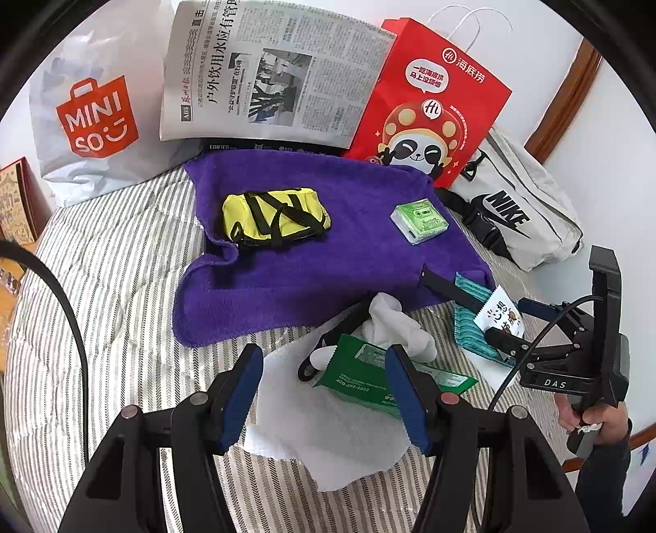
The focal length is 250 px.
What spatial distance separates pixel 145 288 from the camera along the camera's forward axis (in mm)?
183

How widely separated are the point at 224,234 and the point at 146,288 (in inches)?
3.48

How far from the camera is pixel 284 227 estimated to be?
0.751 feet

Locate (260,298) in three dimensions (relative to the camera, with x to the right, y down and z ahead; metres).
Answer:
(-0.046, 0.010, 0.177)

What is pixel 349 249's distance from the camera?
273 mm

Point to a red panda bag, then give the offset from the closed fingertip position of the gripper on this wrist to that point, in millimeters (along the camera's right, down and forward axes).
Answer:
[431, 107], offset (161, -303, 155)

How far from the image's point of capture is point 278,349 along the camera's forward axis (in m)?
0.191

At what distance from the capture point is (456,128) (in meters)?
0.311

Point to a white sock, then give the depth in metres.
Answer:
(394, 324), 0.175 metres

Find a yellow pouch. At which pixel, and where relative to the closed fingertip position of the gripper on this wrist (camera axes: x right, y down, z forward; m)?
[275, 217], offset (-0.042, -0.093, 0.081)

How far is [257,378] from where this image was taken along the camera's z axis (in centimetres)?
10.4

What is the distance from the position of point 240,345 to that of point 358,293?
105 millimetres

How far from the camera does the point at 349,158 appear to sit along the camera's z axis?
0.353 m

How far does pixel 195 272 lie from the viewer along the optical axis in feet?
0.537

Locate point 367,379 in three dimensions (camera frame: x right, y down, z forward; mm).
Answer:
(31, 67, 169)

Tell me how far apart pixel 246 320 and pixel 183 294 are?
0.052 metres

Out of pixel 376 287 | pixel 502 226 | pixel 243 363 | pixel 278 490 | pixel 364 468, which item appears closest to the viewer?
pixel 243 363

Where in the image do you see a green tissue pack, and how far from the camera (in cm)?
(418, 220), 30.3 cm

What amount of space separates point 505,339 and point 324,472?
191 millimetres

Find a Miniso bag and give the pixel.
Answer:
[94,119]

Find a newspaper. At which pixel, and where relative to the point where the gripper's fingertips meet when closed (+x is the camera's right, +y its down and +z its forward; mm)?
[271,74], offset (-63, -287, 88)

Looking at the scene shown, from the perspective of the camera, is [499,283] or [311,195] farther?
[499,283]

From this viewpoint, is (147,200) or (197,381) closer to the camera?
(197,381)
